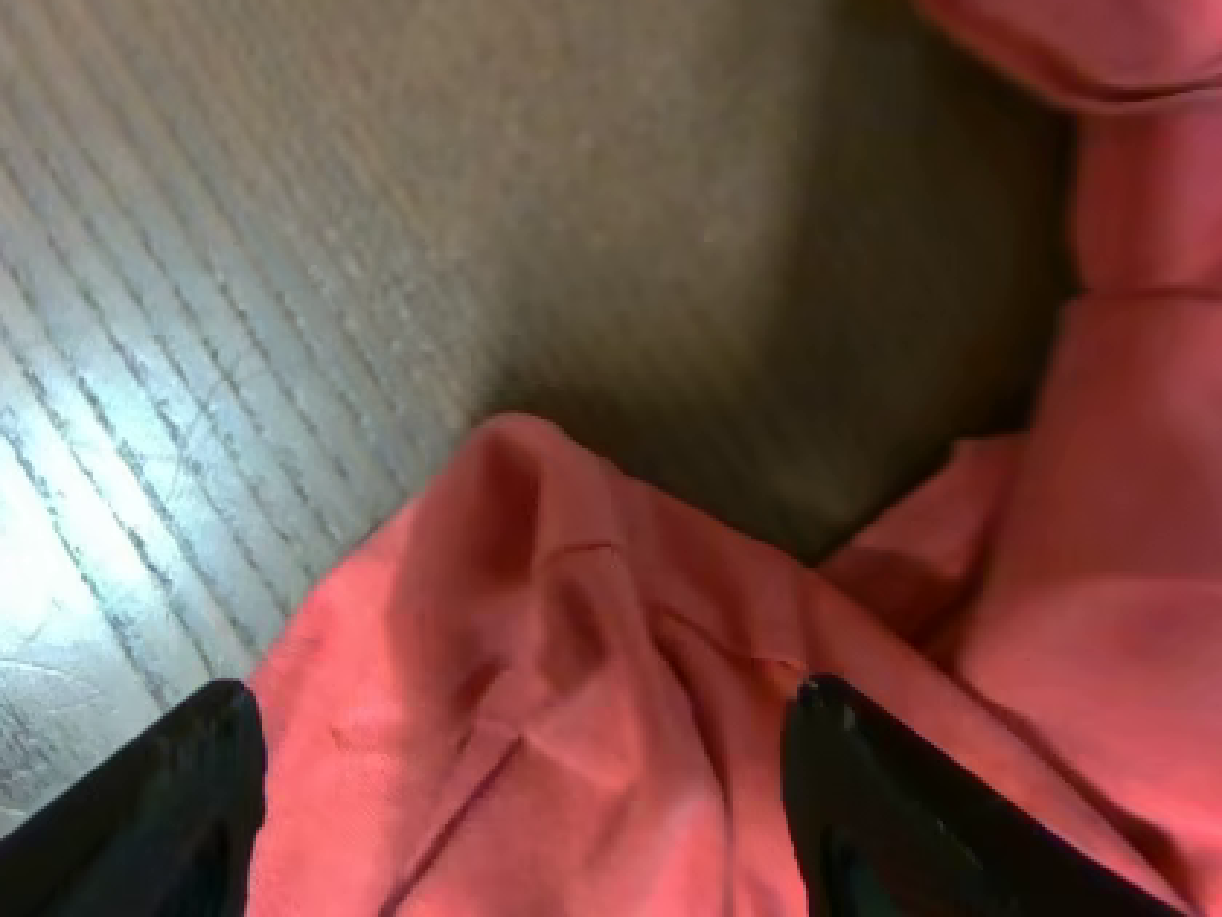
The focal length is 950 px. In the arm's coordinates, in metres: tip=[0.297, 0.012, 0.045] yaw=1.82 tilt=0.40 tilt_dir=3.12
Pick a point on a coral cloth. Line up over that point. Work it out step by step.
Coral cloth: at (528, 679)
Going straight down, the gripper lands at: (488, 621)
Offset right in the image ≈ 0.005 m
Offset up in the image ≈ -0.006 m
Image right, in the arm's axes = (cos(yaw), sin(yaw)) = (cos(1.82), sin(1.82)) = (-0.247, 0.969)
Image up, in the arm's axes = (-sin(yaw), cos(yaw)) = (-0.969, -0.247)
Move = offset right * image right + offset up * image up = 0.005 * (-0.247, 0.969) + (-0.006) * (-0.969, -0.247) = (0.005, 0.006) m
New position = tip + move = (0.297, 0.012) + (0.005, 0.006) = (0.302, 0.018) m
Distance to move = sqrt(0.005^2 + 0.006^2) = 0.008 m
Lined up before the move (within 0.02 m)? 0.008 < 0.02, so yes
